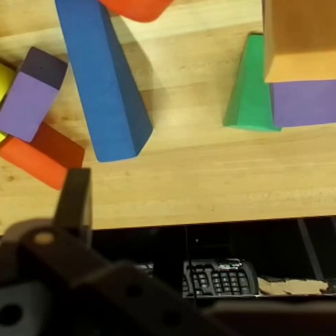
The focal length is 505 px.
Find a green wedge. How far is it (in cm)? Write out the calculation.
Position in the image: (252, 89)
Edges: (252, 32), (252, 130)
Span in the image = 130 − 32 = 98 px
True span ≈ 7.8 cm
Distance from the camera = focal length × true span / span in the image = 505 × 7.8 / 98 = 40.2 cm
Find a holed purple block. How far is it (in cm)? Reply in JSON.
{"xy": [310, 102], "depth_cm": 25.6}
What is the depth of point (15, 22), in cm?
42.4
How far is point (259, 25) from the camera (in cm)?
40.1
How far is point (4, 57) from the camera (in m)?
0.453
